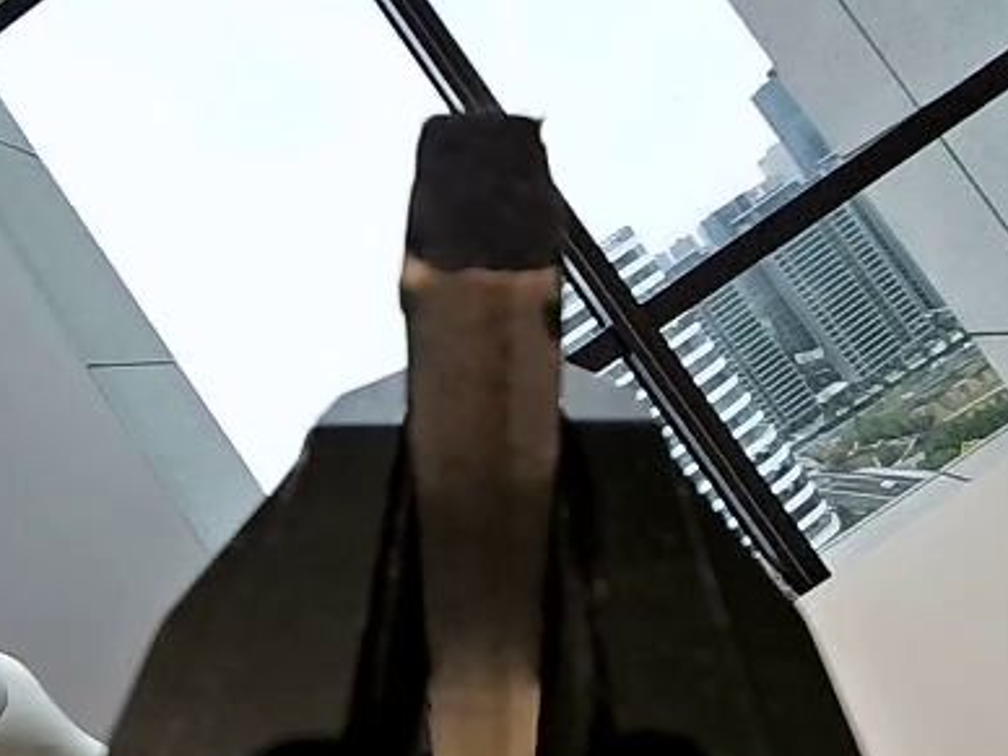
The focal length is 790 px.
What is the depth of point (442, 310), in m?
0.066
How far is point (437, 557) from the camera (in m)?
0.078
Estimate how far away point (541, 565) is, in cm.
7.9
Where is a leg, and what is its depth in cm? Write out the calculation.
Pixel: (481, 604)
Edges: (416, 512), (551, 514)
Span in the image = √((551 − 416)² + (514 − 512)²) = 135 px
Real span ≈ 1.3 cm
Distance from the camera = focal length × real span / span in the image = 790 × 1.3 / 135 = 7.6 cm
